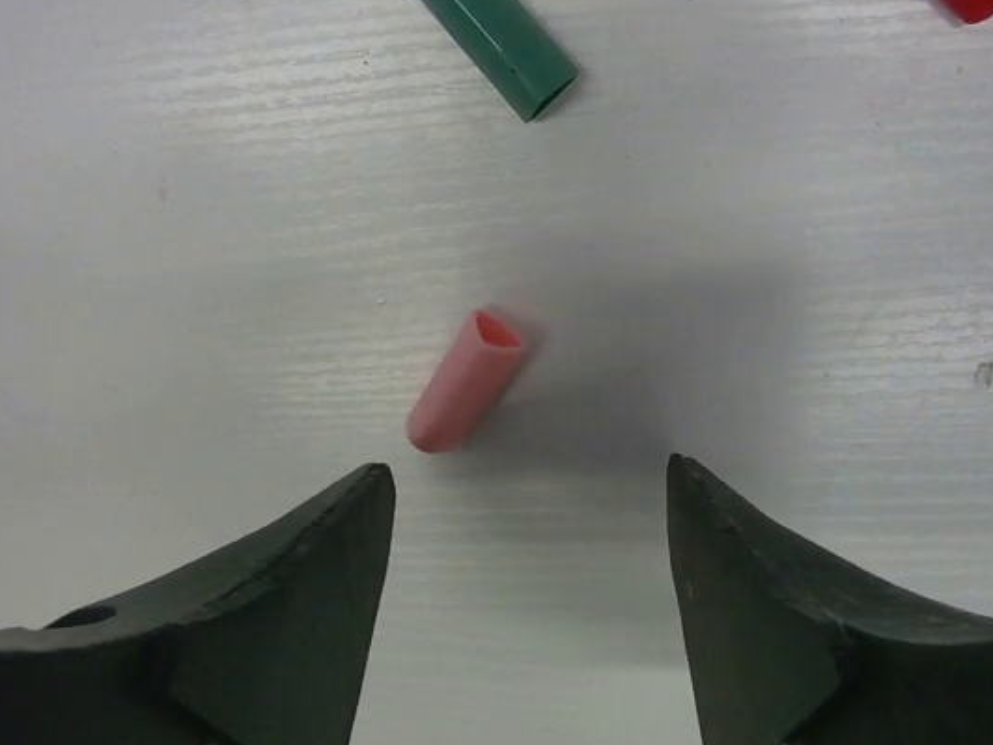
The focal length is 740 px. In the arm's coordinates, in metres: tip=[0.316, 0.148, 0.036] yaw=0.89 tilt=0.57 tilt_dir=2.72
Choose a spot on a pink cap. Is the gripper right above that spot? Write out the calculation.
Pink cap: pixel (482, 363)
Where the gripper would land: (535, 461)
Gap right in the picture ≈ -0.008 m
Gap up in the picture ≈ 0.024 m
Picture right, in the arm's axes = (cos(yaw), sin(yaw)) = (cos(0.89), sin(0.89)) = (0.629, 0.777)
Picture up, in the arm's axes = (-sin(yaw), cos(yaw)) = (-0.777, 0.629)
Move = gap right × picture right + gap up × picture up = -0.008 × (0.629, 0.777) + 0.024 × (-0.777, 0.629) = (-0.024, 0.009) m
Goal = tip + move = (0.316, 0.148) + (-0.024, 0.009) = (0.292, 0.157) m
Length of the move = √((-0.024)² + 0.009²) = 0.026 m
Lined up (within 0.02 m)? 0.026 ≥ 0.02, so no
